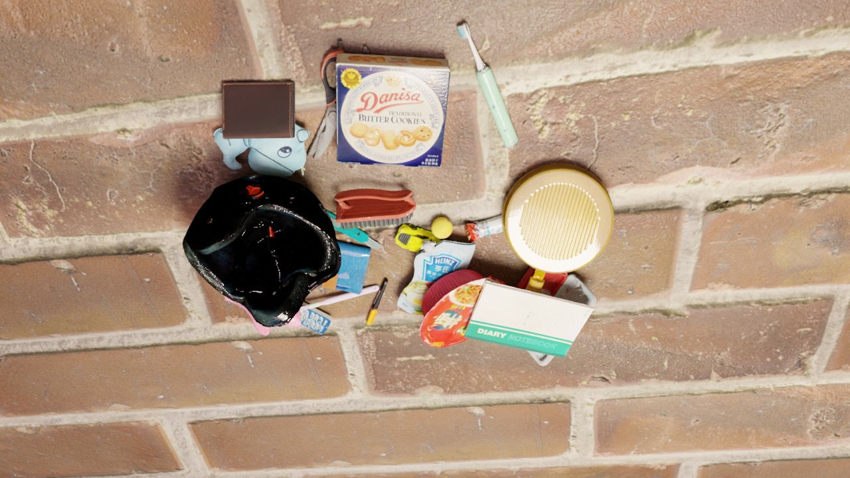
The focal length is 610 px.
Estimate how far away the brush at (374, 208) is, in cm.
110.7
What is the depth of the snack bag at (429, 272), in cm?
119.0
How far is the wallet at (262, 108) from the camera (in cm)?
101.7
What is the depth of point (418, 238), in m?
1.150
